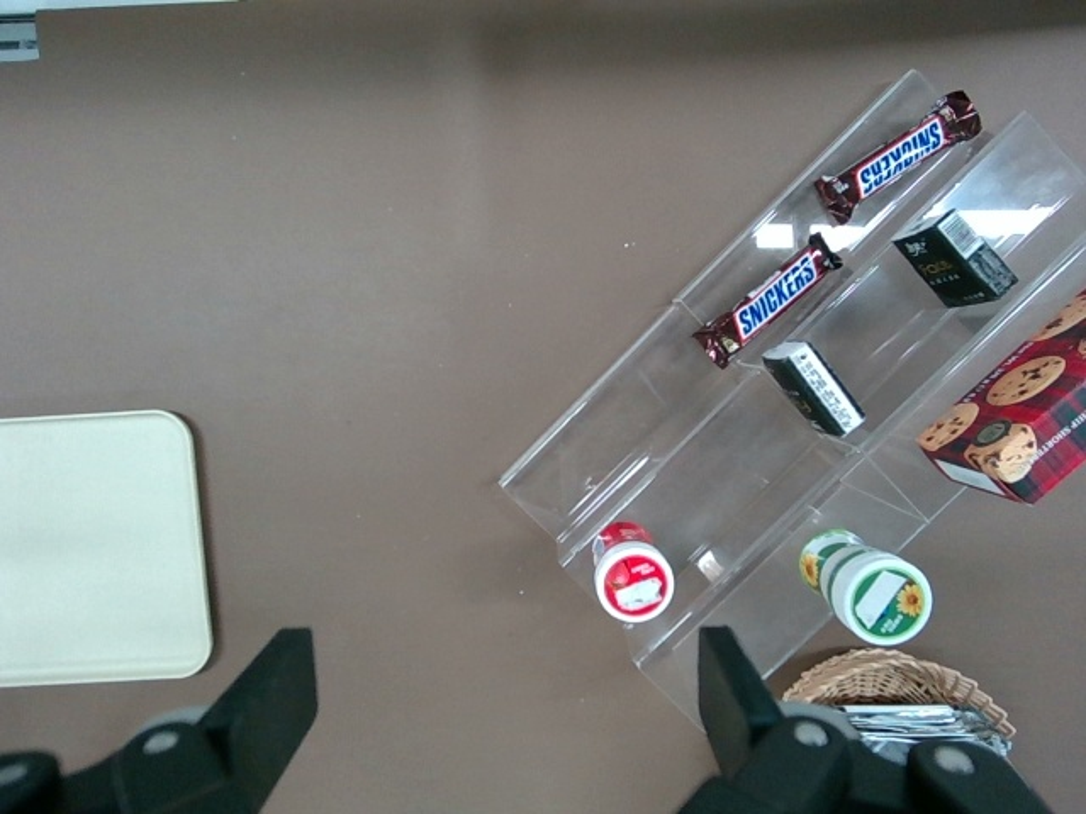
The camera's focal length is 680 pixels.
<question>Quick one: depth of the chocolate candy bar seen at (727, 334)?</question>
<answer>53.8 centimeters.</answer>
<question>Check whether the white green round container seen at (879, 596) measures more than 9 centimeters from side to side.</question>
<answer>No.</answer>
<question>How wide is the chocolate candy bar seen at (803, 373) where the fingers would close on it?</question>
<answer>Approximately 3.6 centimeters.</answer>
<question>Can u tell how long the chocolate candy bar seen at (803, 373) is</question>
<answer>My estimate is 7.5 centimeters.</answer>
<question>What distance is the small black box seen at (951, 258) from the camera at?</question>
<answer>It's about 47.7 centimeters away.</answer>
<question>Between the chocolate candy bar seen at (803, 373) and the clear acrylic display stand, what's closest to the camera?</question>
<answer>The chocolate candy bar, by the look of it.</answer>
